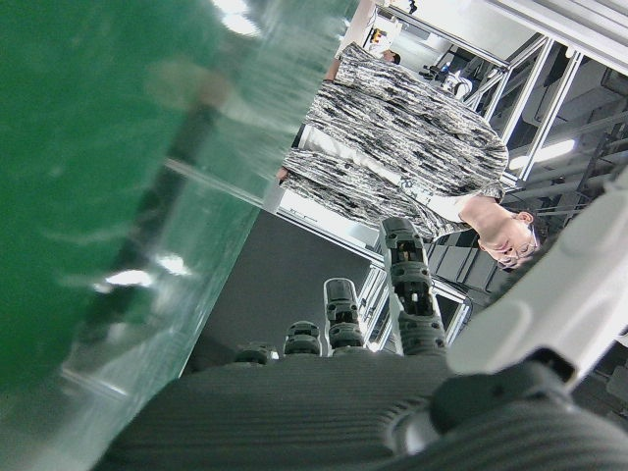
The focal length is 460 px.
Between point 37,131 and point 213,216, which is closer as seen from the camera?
point 37,131

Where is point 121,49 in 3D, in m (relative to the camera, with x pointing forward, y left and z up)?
(0.062, 0.026, 0.026)

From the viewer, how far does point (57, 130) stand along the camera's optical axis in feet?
0.188

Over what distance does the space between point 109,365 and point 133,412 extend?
0.241ft

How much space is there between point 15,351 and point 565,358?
8.7 centimetres

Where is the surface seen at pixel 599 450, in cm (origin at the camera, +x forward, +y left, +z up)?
(6.2, -3.9, -2.9)

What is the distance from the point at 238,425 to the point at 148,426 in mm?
17

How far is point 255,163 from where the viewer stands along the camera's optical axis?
194 mm

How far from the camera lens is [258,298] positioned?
0.658 m

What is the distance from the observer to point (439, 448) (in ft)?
0.215

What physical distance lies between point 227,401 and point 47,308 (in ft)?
0.114

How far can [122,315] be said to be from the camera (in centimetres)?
11.2

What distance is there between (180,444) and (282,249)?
583mm

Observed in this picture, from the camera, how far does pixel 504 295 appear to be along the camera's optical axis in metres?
0.078

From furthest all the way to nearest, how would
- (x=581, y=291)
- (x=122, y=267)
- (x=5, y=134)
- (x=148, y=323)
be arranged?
1. (x=148, y=323)
2. (x=122, y=267)
3. (x=581, y=291)
4. (x=5, y=134)

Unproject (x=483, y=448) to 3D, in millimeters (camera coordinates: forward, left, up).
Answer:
(63, -23, -29)

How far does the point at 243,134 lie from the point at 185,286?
0.214 feet

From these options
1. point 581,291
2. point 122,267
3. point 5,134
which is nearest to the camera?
point 5,134

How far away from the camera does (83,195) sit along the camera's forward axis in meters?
0.070

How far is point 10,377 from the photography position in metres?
0.075

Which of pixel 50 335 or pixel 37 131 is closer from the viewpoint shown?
pixel 37 131

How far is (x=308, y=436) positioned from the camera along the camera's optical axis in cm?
7.5
